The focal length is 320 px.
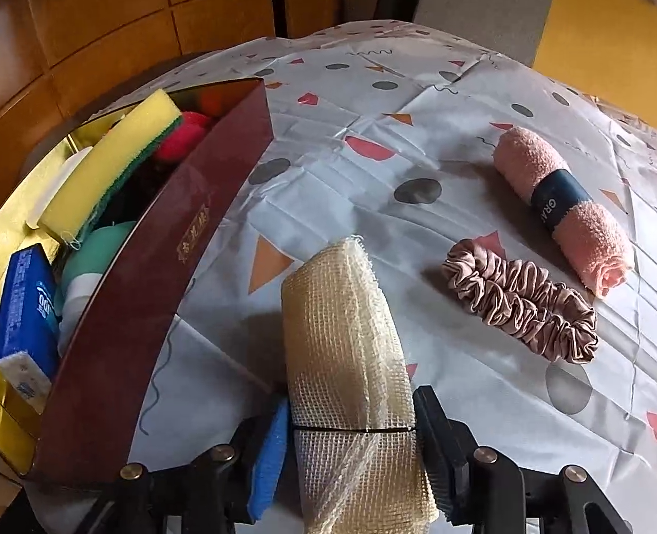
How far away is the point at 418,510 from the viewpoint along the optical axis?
0.069 m

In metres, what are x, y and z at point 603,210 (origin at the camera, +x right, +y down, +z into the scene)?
(0.159, -0.041, 0.131)

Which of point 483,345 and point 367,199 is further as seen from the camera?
point 367,199

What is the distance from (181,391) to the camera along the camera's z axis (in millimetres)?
121

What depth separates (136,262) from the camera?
113mm

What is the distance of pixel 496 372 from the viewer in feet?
0.389

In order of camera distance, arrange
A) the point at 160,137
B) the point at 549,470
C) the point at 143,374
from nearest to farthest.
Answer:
the point at 549,470 < the point at 143,374 < the point at 160,137

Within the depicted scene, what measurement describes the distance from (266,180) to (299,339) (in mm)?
128

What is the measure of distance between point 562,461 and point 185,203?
8.41 inches

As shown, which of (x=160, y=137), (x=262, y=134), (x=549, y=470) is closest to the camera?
(x=549, y=470)

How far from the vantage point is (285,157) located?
0.711 ft

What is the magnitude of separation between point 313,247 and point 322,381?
0.083m

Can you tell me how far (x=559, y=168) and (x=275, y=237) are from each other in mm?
176

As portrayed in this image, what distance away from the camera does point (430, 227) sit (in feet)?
0.554

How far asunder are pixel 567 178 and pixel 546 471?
0.537 feet

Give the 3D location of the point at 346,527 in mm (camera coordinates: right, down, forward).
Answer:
(4, 75, 69)

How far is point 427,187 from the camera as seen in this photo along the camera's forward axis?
192 millimetres

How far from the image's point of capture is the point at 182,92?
227 mm

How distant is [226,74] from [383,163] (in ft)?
1.147

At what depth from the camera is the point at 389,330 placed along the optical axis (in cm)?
9.9

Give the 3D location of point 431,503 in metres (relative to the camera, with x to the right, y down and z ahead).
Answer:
(0.030, 0.070, 0.071)

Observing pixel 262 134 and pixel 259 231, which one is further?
pixel 262 134

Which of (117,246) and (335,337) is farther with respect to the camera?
(117,246)
